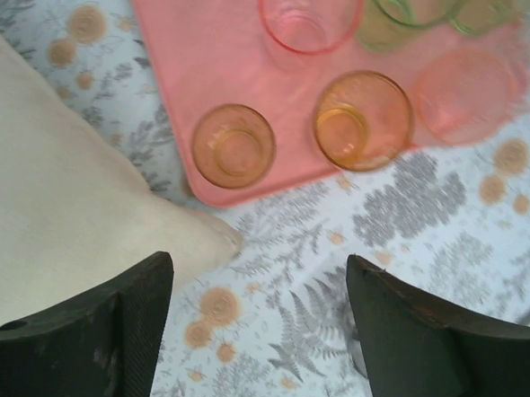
**Question:** gap between jaw tips and the pink-rimmed tumbler at pixel (304, 29)?
(A) 40 mm
(B) 79 mm
(C) 158 mm
(D) 314 mm
**Answer:** (D)

**Question:** my fingertips and the salmon-pink rectangular tray at pixel (211, 60), less than 200 mm apart?
(A) Yes
(B) No
**Answer:** (B)

**Question:** Please say whether the pillow at pixel (66, 215) lies to the right of the robot's hand.
(A) No
(B) Yes
**Answer:** (A)

**Question:** Project the fingertip-to-pillow at pixel (66, 215) vector onto the approach axis: how long is it?
(A) 171 mm
(B) 42 mm
(C) 345 mm
(D) 84 mm
**Answer:** (D)

